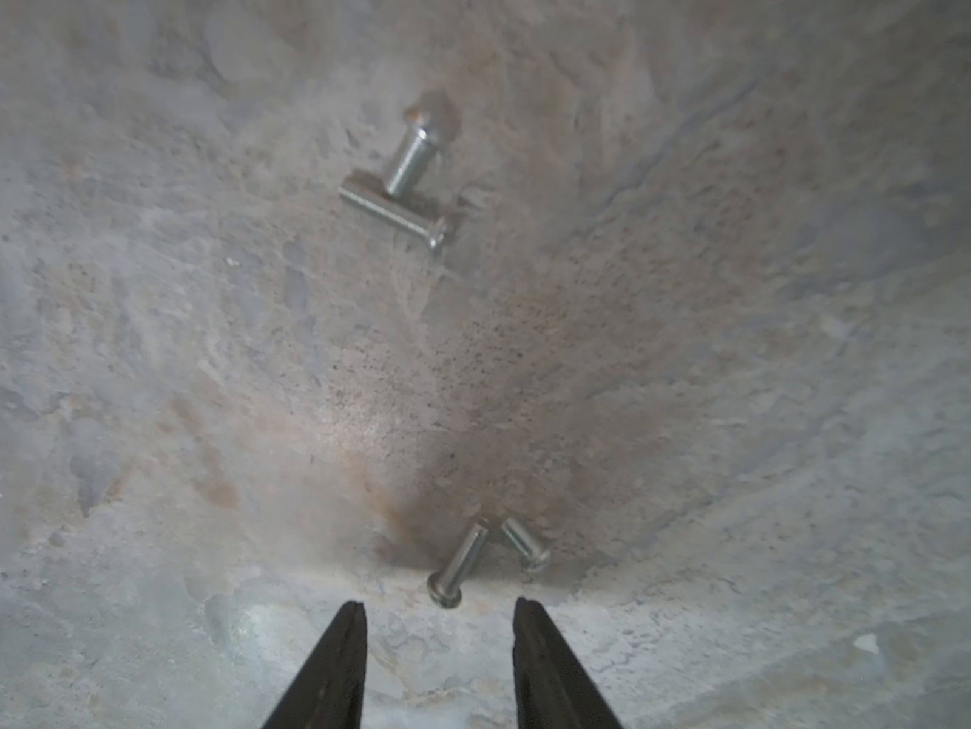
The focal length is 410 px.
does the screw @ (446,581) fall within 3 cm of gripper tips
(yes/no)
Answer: yes
